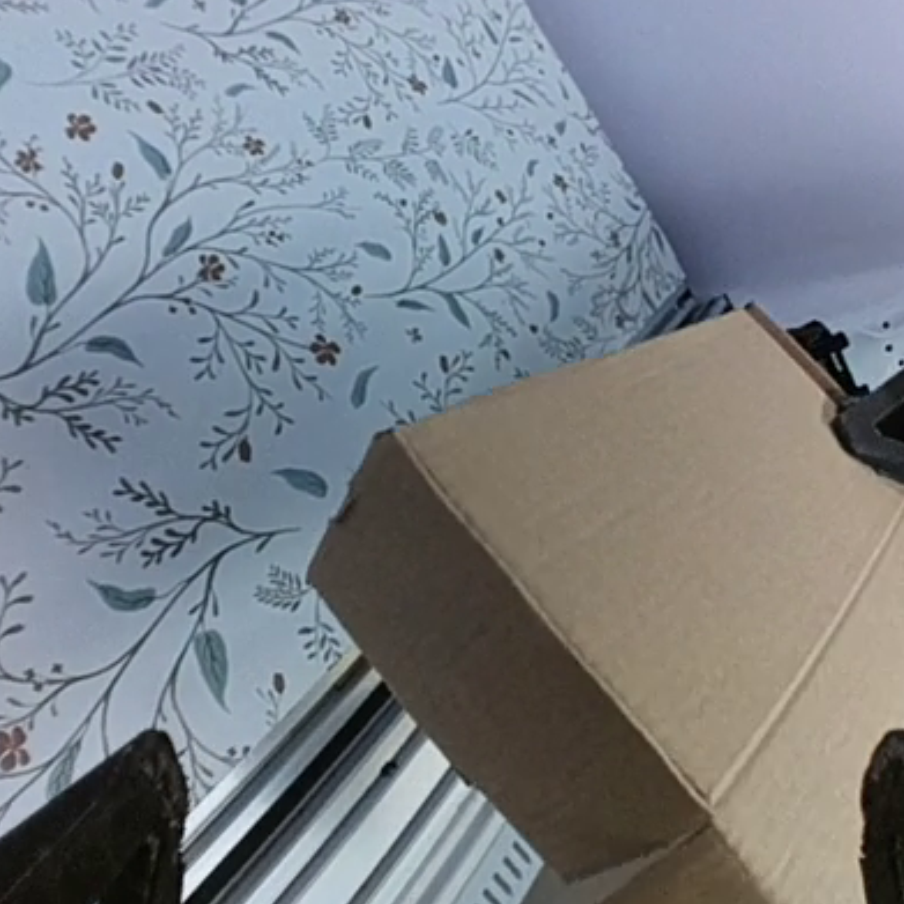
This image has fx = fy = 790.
How far apart are the jaw tips and the box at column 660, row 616?
Measured from the fingertips, the box is 6.0 cm away.
